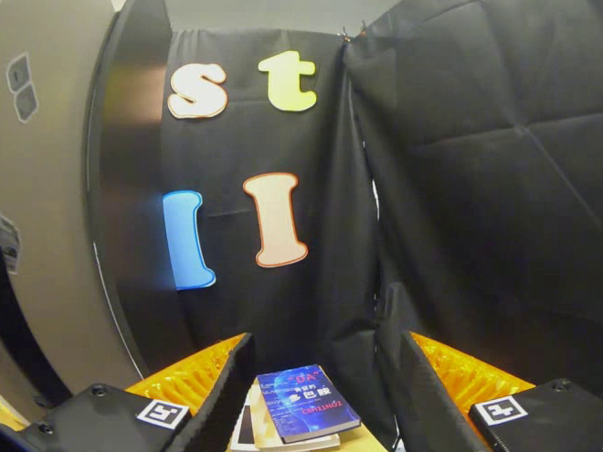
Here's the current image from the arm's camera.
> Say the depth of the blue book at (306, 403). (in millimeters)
534
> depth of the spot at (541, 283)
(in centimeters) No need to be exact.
38
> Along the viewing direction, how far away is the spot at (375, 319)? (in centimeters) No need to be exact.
93
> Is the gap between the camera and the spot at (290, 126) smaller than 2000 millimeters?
Yes.
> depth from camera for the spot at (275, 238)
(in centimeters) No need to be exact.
89
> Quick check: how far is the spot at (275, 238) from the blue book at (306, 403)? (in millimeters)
541
